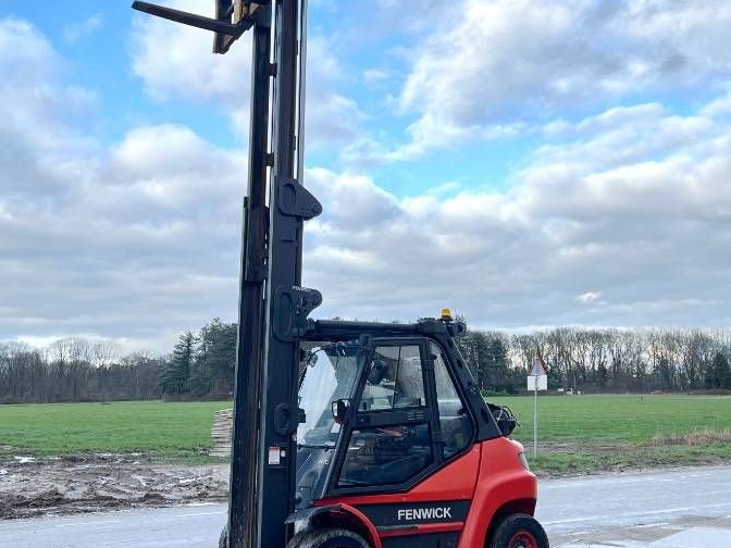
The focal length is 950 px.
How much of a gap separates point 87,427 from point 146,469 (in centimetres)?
2297

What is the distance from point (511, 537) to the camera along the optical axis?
8116mm

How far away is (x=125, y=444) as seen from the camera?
30511 millimetres

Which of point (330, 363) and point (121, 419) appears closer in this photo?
point (330, 363)

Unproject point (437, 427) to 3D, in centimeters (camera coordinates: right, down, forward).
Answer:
(58, 124, 773)

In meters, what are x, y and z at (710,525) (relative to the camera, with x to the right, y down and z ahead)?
(4.54, 3.30, 12.72)

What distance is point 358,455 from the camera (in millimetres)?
7402

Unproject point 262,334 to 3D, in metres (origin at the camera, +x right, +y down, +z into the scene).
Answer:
(-0.83, 0.48, 7.66)

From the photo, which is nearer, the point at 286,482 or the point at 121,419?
the point at 286,482

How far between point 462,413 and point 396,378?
27.5 inches

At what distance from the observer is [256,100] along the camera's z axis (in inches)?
320

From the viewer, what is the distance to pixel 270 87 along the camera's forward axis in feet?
26.7

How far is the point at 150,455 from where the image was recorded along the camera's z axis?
25737 mm

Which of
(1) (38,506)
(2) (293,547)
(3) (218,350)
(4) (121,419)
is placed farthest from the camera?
(4) (121,419)

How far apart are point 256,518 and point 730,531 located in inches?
288

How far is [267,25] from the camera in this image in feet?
27.3

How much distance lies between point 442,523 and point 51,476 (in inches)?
561

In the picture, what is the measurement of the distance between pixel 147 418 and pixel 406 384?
1907 inches

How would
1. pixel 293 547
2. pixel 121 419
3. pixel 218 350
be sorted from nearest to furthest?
pixel 293 547
pixel 218 350
pixel 121 419

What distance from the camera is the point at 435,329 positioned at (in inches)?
310

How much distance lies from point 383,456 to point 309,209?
205 centimetres

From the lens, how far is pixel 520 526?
815 cm

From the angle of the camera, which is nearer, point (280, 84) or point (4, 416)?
point (280, 84)
